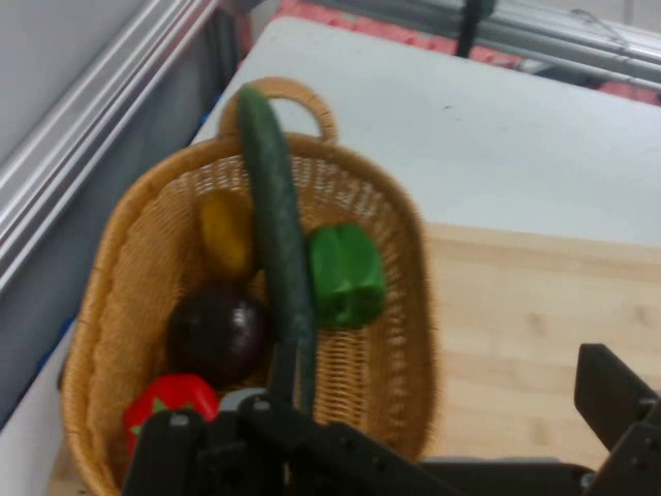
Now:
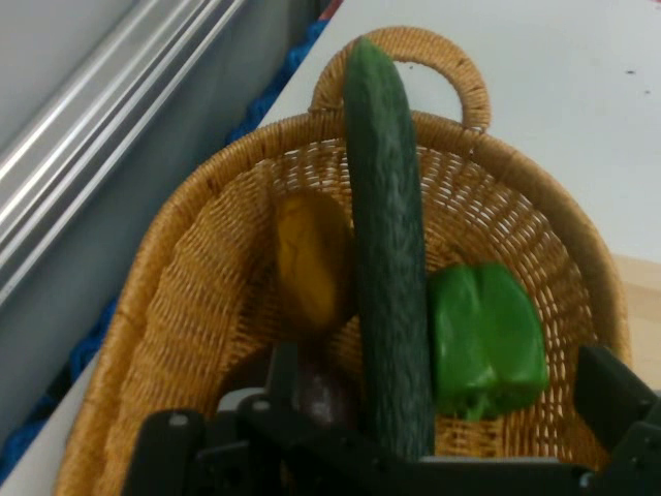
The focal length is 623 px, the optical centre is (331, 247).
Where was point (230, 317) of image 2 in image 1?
[172, 284]
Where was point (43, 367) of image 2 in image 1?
[12, 380]
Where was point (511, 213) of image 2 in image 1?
[361, 196]
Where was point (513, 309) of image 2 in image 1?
[360, 246]
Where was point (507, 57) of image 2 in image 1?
[360, 101]
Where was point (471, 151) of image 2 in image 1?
[330, 156]
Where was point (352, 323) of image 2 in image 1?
[259, 274]
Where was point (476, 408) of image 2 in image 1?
[344, 312]
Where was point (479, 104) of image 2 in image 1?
[329, 123]
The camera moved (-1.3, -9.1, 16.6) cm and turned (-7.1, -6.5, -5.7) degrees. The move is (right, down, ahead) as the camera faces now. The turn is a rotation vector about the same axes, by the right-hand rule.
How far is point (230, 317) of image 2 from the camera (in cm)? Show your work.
Same point in image 1: (172, 284)
Lens distortion: small
Without the rotation = (172, 284) rotated by (7.1, 6.5, 5.7) degrees = (246, 195)
Shift in y = 195 - 317 = -122 px
Pixels from centre = 195 - 247 = -52 px
Depth = (focal length × move down - pixels from centre × move ahead) / shift = (623 × (-9.1) - (-52) × 16.6) / (-122) = (-5669.3 - (-863.2)) / (-122) = -4806.1 / (-122) = 39.4 cm
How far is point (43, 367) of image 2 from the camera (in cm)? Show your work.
Same point in image 1: (12, 380)
Lens distortion: small
Without the rotation = (12, 380) rotated by (7.1, 6.5, 5.7) degrees = (94, 270)
Shift in y = 270 - 367 = -97 px
Pixels from centre = 270 - 247 = 23 px
Depth = (focal length × move down - pixels from centre × move ahead) / shift = (623 × (-9.1) - 23 × 16.6) / (-97) = (-5669.3 - 381.8) / (-97) = -6051.1 / (-97) = 62.4 cm
